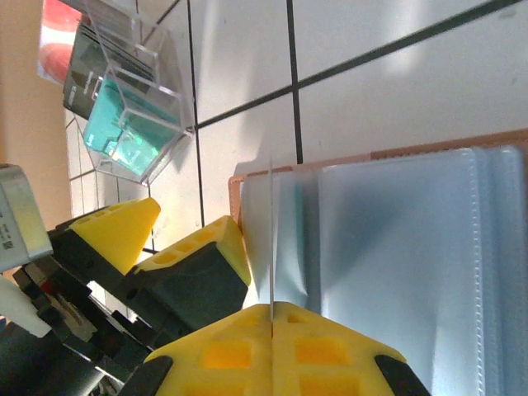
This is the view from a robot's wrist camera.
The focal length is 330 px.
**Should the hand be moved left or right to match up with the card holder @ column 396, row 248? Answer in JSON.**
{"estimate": "right"}

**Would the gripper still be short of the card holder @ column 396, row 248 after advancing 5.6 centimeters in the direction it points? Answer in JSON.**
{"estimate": false}

